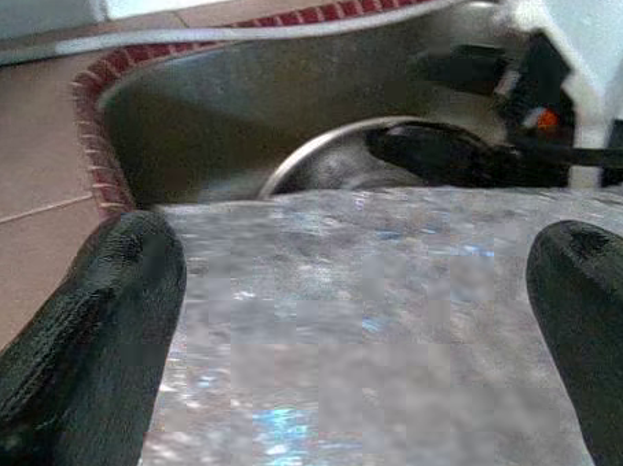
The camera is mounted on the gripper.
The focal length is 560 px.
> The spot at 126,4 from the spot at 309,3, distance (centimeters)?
16.0 cm
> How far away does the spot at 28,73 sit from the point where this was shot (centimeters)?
40.1 cm
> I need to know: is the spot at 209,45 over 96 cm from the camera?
no
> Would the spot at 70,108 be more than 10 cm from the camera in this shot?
yes
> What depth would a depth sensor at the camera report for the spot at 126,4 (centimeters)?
48.4 cm
